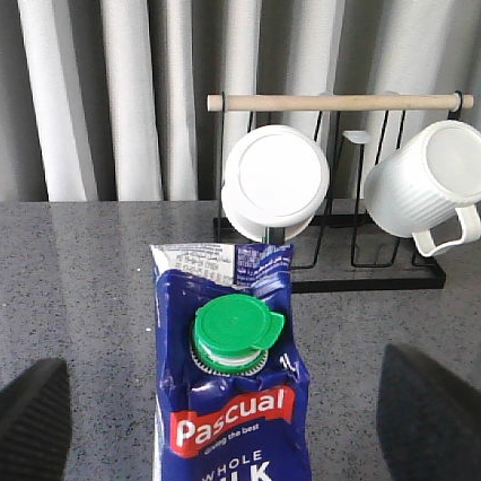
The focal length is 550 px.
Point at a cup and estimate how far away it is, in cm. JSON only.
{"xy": [443, 172], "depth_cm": 46.5}
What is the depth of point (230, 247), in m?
0.25
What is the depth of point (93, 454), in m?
0.38
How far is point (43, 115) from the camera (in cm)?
61.4
